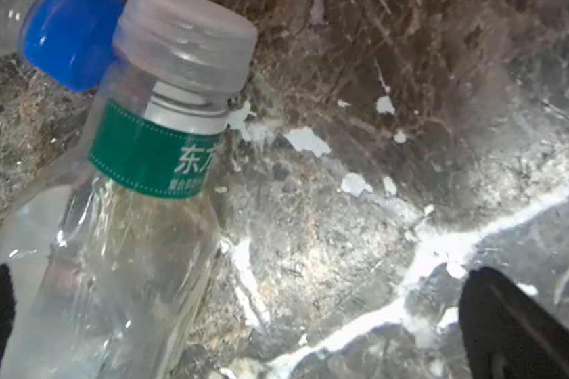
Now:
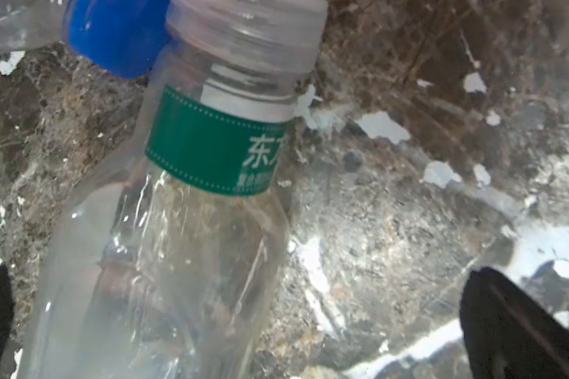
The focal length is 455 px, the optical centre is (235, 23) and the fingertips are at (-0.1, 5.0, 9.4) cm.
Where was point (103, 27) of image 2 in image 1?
[55, 43]
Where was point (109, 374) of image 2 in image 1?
[51, 369]
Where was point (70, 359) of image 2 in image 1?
[14, 350]
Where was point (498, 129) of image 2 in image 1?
[404, 146]
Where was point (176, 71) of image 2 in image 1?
[119, 86]
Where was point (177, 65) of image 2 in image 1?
[121, 82]
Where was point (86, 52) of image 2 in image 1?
[39, 65]
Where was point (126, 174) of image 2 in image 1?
[73, 178]
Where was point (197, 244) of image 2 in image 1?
[139, 244]
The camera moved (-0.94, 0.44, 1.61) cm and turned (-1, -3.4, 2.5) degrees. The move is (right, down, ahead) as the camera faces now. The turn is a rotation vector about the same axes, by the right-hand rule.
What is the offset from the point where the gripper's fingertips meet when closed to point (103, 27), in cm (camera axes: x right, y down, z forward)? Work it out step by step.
Match in image 1: (55, 43)
Lens distortion: small
Without the rotation = (55, 43) rotated by (1, 3.4, -2.5) degrees = (86, 42)
Disparity in x = 86 - 103 = -17 px
Pixels from centre = 86 - 235 = -149 px
Depth = (focal length × move right - pixels from centre × move ahead) / disparity = (455 × (-0.94) - (-149) × 1.61) / (-17) = (-427.7 - (-239.89)) / (-17) = -187.81 / (-17) = 11.0 cm
Right of the camera = (x - centre x) × depth / focal length = (103 - 235) × 11.0 / 455 = -3.2 cm
Down from the camera = (y - centre y) × depth / focal length = (27 - 23) × 11.0 / 455 = 0.1 cm
From the fingertips = (right, down, depth) - fingertips = (-3.2, 0.1, 11.0) - (-0.1, 5.0, 9.4) = (-3.1, -4.9, 1.6) cm
Between the fingers? no
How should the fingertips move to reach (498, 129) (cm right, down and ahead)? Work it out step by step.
Match in image 1: (404, 146)
Lens distortion: small
Without the rotation = (404, 146) rotated by (1, 3.4, -2.5) degrees = (440, 132)
Disparity in x = 440 - 498 = -58 px
Pixels from centre = 440 - 235 = 205 px
Depth = (focal length × move right - pixels from centre × move ahead) / disparity = (455 × (-0.94) - 205 × 1.61) / (-58) = (-427.7 - 330.05) / (-58) = -757.75 / (-58) = 13.1 cm
Right of the camera ≈ 7.6 cm
Down from the camera ≈ 2.8 cm
From the fingertips = (right, down, depth) - fingertips = (7.6, 2.8, 13.1) - (-0.1, 5.0, 9.4) = (7.7, -2.2, 3.7) cm
Between the fingers? no
